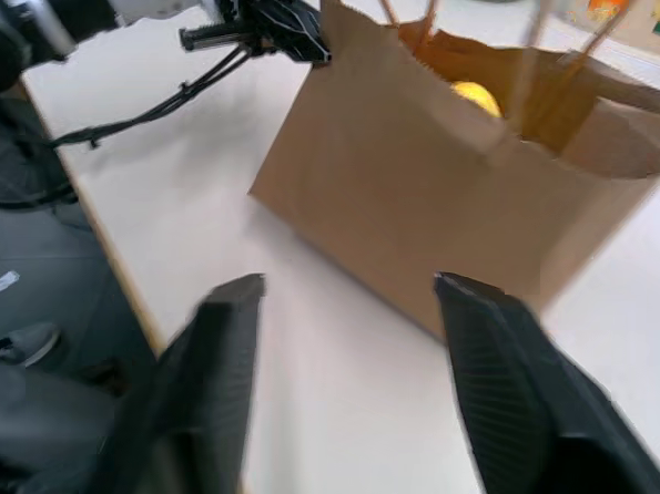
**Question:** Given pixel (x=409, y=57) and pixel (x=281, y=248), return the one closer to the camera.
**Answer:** pixel (x=409, y=57)

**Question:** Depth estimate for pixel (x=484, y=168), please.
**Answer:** 20.1 centimetres

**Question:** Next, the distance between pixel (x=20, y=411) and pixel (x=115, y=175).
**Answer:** 23.0 centimetres

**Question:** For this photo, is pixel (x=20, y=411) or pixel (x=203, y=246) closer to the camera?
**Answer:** pixel (x=203, y=246)

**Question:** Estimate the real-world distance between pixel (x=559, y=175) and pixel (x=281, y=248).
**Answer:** 18.3 centimetres

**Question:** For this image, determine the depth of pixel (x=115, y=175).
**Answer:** 35.5 centimetres

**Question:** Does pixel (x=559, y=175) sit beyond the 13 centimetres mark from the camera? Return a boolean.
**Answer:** true

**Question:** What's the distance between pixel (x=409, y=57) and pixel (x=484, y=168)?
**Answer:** 6.4 centimetres

